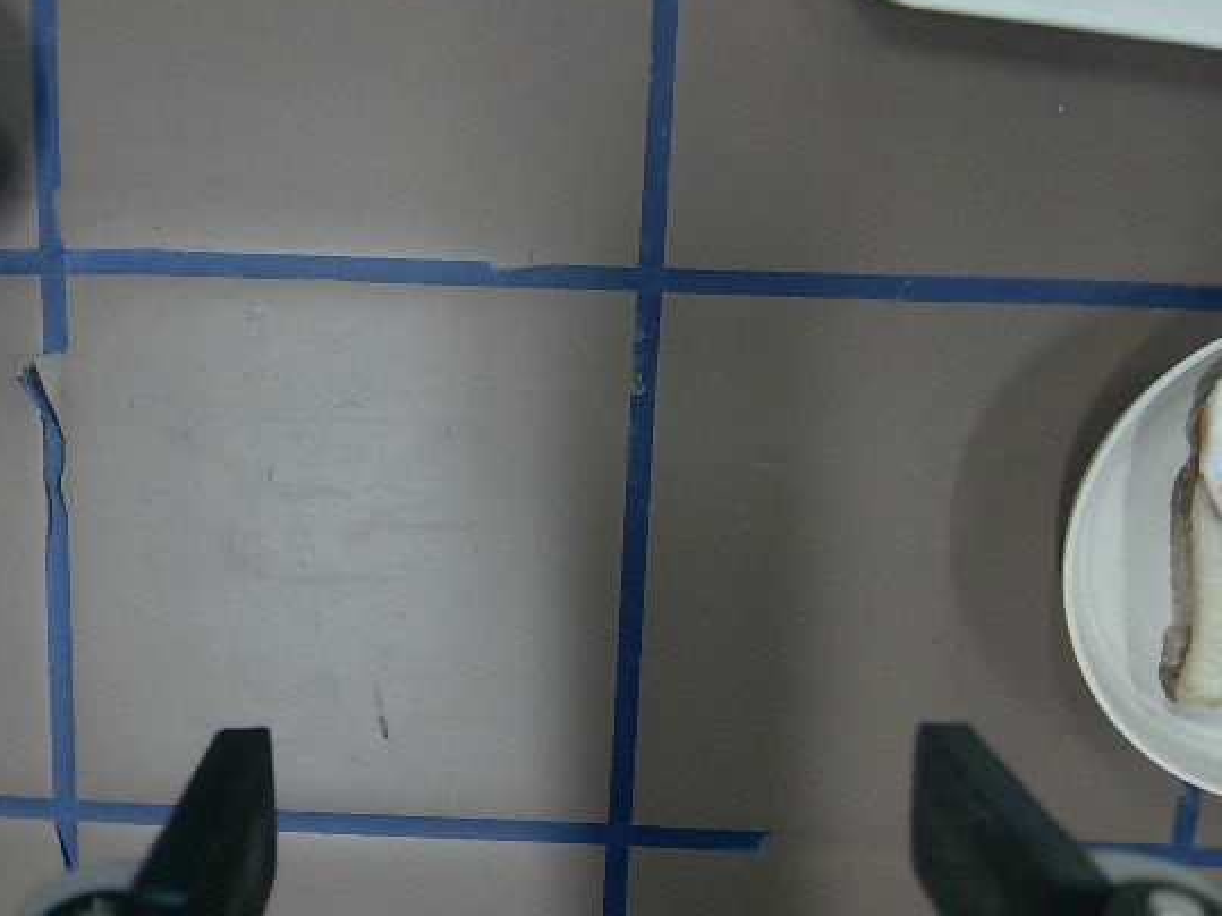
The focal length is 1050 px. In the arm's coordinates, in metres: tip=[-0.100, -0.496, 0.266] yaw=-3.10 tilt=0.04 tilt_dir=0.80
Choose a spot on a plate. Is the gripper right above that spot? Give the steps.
Plate: pixel (1118, 536)
Where the gripper would land: (553, 426)
Offset right in the image: about 0.228 m
Offset up in the image: about -0.045 m
Image right, in the arm's axes = (cos(yaw), sin(yaw)) = (cos(-3.10), sin(-3.10)) = (-0.999, -0.042)
Image up, in the arm's axes = (-sin(yaw), cos(yaw)) = (0.042, -0.999)
Move = offset right * image right + offset up * image up = 0.228 * (-0.999, -0.042) + (-0.045) * (0.042, -0.999) = (-0.230, 0.035) m
Goal = tip + move = (-0.100, -0.496) + (-0.230, 0.035) = (-0.330, -0.461) m
Length of the move = sqrt((-0.230)^2 + 0.035^2) = 0.233 m
Lined up (within 0.02 m)? 0.233 >= 0.02, so no
